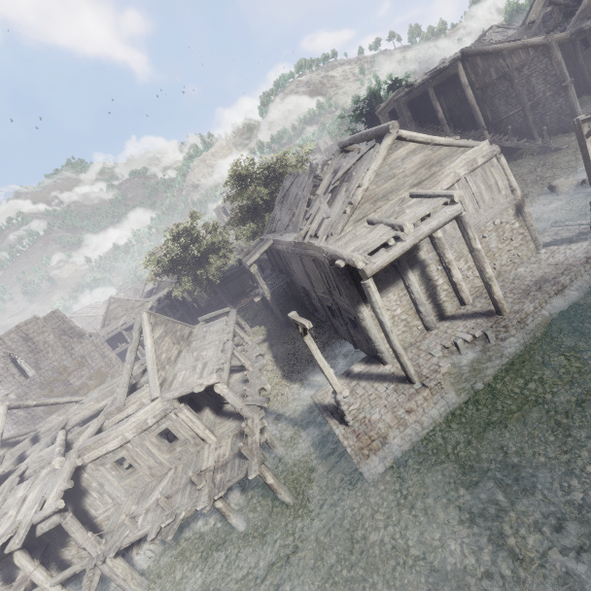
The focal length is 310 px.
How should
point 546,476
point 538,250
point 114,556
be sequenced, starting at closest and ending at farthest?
point 546,476, point 114,556, point 538,250

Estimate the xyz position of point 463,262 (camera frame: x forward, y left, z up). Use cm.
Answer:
(1435, -771, 150)

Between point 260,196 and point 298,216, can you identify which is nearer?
point 298,216

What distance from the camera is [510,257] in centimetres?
1513

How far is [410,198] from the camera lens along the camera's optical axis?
13117mm

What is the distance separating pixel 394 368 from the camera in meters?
13.2

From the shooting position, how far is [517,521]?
7.93 m

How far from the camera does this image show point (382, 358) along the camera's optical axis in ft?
44.7

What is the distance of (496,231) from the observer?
48.4 ft

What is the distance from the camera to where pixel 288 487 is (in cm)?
1265

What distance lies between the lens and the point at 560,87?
22409 mm

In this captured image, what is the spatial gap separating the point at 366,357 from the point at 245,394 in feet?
21.6

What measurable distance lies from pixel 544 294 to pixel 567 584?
9.28 metres

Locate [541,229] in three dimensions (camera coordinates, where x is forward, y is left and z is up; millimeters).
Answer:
(17507, -13807, 3678)

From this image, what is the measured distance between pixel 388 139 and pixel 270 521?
50.7 ft

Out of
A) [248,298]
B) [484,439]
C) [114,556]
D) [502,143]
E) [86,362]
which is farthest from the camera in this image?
[248,298]

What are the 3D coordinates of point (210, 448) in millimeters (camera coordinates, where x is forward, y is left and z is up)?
(13455, 3679, -6614)

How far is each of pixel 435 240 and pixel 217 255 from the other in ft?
71.7

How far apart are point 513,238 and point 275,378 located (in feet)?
48.3

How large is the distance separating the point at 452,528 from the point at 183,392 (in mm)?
10413

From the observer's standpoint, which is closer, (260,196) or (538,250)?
(538,250)

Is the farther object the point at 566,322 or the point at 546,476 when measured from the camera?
the point at 566,322

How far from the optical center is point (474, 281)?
1476cm
